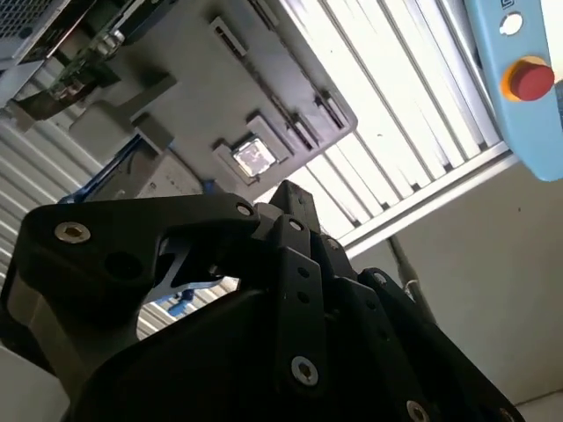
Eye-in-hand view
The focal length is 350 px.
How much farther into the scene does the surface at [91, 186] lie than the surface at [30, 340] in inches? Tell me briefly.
6.9 inches behind.

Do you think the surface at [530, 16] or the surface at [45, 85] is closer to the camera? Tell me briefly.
The surface at [530, 16], by the look of it.

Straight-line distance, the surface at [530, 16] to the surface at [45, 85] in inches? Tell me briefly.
Roughly 17.1 inches.

